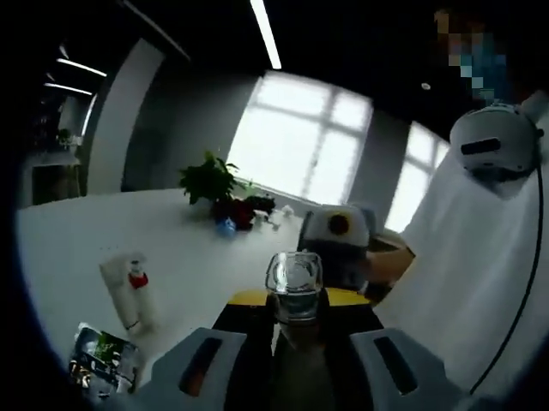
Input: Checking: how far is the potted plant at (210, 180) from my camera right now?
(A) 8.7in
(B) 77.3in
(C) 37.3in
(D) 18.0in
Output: C
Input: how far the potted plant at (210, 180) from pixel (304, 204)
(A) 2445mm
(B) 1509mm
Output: B
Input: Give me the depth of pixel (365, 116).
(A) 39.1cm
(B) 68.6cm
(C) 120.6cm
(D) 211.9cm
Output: D
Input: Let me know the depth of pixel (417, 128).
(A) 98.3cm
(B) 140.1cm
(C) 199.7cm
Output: C
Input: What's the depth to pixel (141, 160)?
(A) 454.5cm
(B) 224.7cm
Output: B
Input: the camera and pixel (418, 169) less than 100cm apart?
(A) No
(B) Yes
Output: A
